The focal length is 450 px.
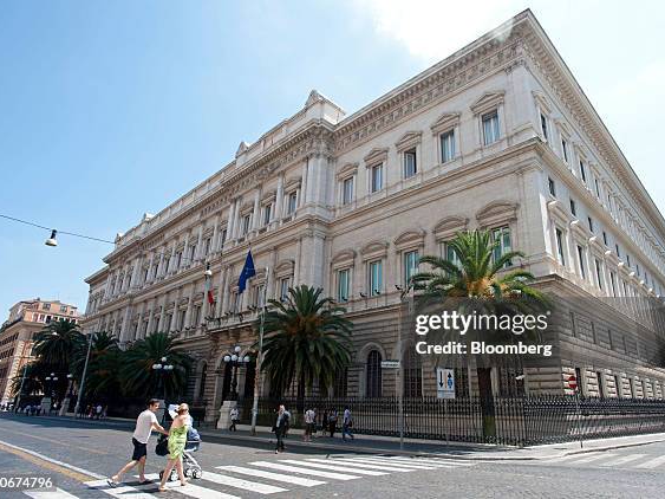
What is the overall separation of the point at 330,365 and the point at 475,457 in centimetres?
1017

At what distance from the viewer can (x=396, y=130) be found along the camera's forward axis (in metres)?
29.5

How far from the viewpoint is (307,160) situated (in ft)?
108

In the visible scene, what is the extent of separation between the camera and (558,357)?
18.1 metres

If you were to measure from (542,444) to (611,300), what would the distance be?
14927 mm

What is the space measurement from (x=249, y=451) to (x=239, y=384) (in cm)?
1763

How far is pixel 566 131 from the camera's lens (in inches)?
1081

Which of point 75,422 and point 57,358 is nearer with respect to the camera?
point 75,422

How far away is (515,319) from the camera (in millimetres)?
16595

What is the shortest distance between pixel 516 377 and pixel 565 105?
19.3 metres

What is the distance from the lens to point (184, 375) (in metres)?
33.9

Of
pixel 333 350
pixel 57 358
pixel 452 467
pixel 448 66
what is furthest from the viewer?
pixel 57 358

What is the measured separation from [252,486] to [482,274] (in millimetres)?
12267

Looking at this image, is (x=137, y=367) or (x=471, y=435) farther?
(x=137, y=367)

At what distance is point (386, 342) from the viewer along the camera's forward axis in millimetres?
24177

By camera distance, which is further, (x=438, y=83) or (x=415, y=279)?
(x=438, y=83)

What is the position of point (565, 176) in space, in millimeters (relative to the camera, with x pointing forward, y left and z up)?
(24275, -12663, 3955)

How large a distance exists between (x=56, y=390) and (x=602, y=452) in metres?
58.6

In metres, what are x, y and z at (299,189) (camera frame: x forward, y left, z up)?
(33.40, 2.46, 4.44)

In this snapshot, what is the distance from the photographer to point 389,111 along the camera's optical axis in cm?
2997

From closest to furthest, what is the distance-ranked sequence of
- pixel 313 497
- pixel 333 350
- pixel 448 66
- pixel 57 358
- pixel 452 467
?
pixel 313 497 → pixel 452 467 → pixel 333 350 → pixel 448 66 → pixel 57 358

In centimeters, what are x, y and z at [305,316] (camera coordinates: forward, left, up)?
(2315, 140, -345)

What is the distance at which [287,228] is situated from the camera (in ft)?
104
